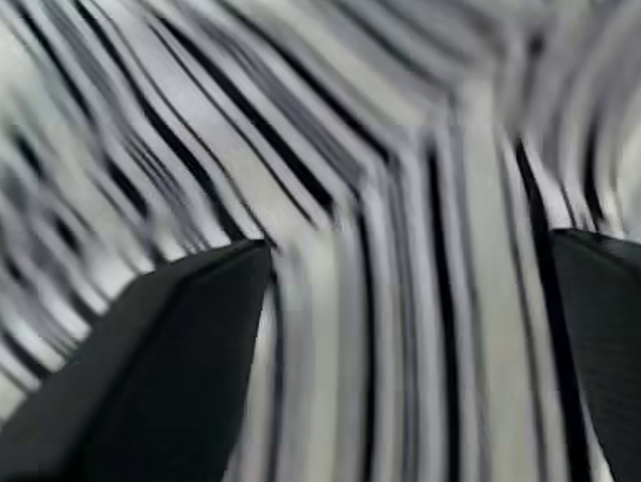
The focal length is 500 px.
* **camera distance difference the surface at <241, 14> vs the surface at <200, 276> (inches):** 4.9
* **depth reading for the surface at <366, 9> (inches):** 7.2
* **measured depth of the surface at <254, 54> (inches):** 7.6
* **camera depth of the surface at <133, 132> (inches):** 8.1
